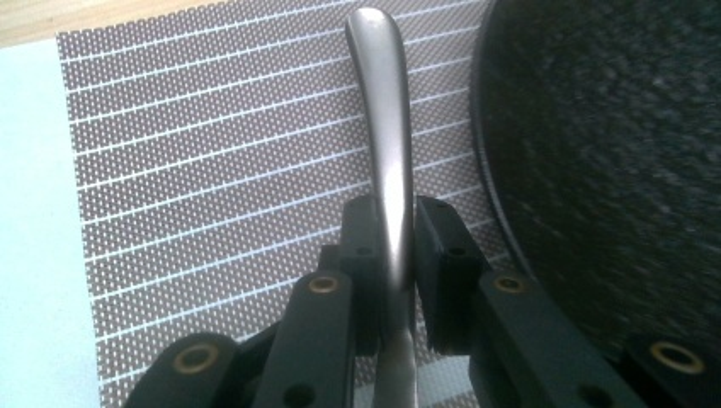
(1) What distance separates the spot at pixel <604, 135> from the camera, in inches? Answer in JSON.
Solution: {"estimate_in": 5.0}
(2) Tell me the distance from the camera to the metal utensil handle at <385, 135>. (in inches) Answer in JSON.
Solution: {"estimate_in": 3.9}
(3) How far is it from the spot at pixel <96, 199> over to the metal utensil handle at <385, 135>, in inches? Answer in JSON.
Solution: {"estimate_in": 4.0}
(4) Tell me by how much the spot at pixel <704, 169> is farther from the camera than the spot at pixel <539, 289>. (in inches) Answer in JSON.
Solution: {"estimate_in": 2.1}
